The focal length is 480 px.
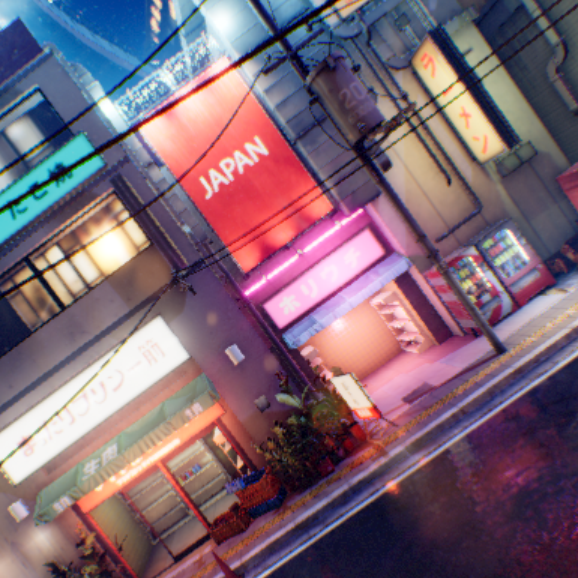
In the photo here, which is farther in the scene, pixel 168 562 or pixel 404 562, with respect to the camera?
pixel 168 562

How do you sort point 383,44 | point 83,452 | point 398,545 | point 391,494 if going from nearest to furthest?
point 398,545
point 391,494
point 83,452
point 383,44

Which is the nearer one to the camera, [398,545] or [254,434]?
[398,545]

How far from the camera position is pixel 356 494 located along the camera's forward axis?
9.64 metres

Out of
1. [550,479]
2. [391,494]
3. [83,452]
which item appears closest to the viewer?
[550,479]

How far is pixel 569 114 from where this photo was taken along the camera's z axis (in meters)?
16.0

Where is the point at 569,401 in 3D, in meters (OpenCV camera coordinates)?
(4.60, 1.92, 8.39)

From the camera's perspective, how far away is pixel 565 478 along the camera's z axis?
6.75 metres

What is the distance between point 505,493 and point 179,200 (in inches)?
390

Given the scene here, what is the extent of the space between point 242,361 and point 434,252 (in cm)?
501

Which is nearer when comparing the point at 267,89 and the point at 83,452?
the point at 83,452

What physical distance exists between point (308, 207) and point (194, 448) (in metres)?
7.99

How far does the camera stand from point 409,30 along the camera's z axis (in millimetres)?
14130

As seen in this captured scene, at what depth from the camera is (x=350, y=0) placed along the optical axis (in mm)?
13775

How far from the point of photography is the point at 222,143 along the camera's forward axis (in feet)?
43.7

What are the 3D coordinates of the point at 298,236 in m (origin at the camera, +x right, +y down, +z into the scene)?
(0.17, -1.37, 13.43)

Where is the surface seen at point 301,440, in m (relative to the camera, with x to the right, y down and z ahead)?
(0.25, 3.60, 11.12)

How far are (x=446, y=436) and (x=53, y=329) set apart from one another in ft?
30.0

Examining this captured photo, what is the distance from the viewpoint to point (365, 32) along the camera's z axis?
1349 cm

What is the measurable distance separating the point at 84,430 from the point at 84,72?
928 centimetres

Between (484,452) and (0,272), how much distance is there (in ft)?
36.4

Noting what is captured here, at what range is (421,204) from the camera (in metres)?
14.0

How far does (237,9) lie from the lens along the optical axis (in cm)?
1330
